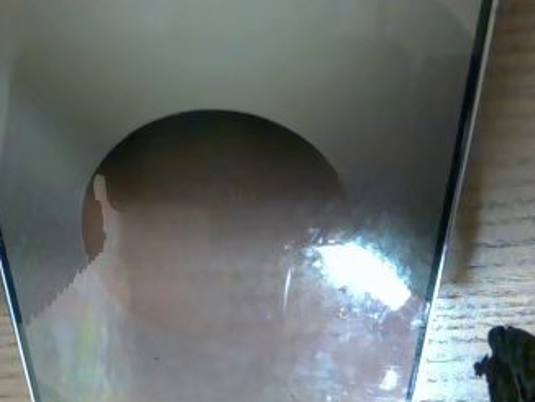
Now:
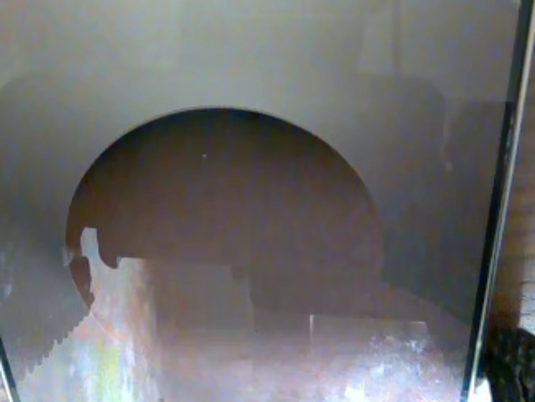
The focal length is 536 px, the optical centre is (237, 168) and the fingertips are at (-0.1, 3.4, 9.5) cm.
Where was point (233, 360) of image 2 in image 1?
[219, 326]
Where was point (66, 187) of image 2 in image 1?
[83, 174]
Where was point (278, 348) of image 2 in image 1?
[260, 316]
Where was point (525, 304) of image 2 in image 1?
[473, 285]
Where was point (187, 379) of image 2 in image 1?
[178, 341]
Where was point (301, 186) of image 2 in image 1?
[286, 180]
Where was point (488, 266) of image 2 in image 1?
[441, 252]
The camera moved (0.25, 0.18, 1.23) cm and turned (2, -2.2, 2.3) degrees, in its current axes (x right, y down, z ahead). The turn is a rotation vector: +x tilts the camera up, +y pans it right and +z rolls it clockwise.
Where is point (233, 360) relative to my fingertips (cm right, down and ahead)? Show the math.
In image 1: (219, 326)
Lens distortion: small
Without the rotation = (219, 326) rotated by (-2, 2.2, -2.3) degrees = (246, 347)
Disparity in x = 246 − 233 = 13 px
Pixels from centre = 246 − 237 = 9 px
Depth = (focal length × move right − pixels from centre × move ahead) / disparity = (536 × 0.25 − 9 × 1.23) / 13 = (134 − 11.07) / 13 = 122.93 / 13 = 9.5 cm
Right of the camera = (x − centre x) × depth / focal length = (233 − 237) × 9.5 / 536 = -0.1 cm
Down from the camera = (y − centre y) × depth / focal length = (360 − 168) × 9.5 / 536 = 3.4 cm
From the fingertips = (right, down, depth) − fingertips = (-0.1, 3.4, 9.5) − (-0.1, 3.4, 9.5) = (0.0, 0.0, 0.0) cm
Is that point where the fingertips would close? yes
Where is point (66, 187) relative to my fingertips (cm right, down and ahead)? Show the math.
In image 1: (83, 174)
Lens distortion: small
Without the rotation = (83, 174) rotated by (-2, 2.2, -2.3) degrees = (106, 198)
Disparity in x = 106 − 66 = 40 px
Pixels from centre = 106 − 237 = -131 px
Depth = (focal length × move right − pixels from centre × move ahead) / disparity = (536 × 0.25 − (-131) × 1.23) / 40 = (134 − (-161.13)) / 40 = 295.13 / 40 = 7.4 cm
Right of the camera = (x − centre x) × depth / focal length = (66 − 237) × 7.4 / 536 = -2.4 cm
Down from the camera = (y − centre y) × depth / focal length = (187 − 168) × 7.4 / 536 = 0.3 cm
From the fingertips = (right, down, depth) − fingertips = (-2.4, 0.3, 7.4) − (-0.1, 3.4, 9.5) = (-2.3, -3.1, -2.1) cm
Is that point where the fingertips would close? no
